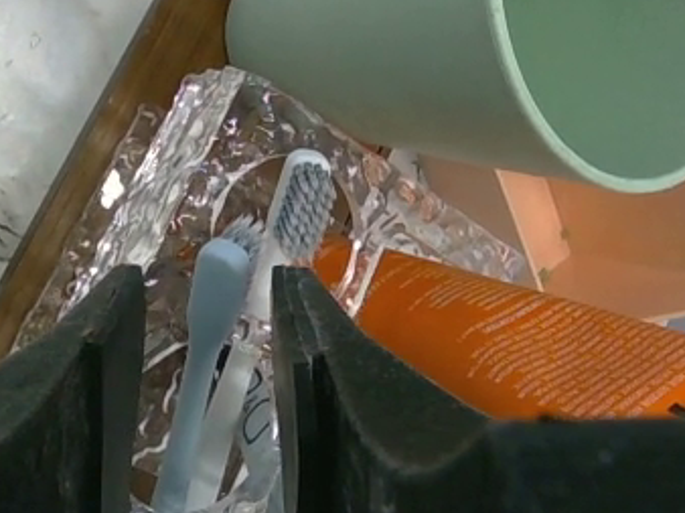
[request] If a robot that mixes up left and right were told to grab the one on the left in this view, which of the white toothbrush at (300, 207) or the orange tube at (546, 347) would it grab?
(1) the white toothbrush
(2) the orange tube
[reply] (2) the orange tube
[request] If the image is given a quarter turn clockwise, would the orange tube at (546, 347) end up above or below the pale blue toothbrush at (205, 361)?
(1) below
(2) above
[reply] (1) below
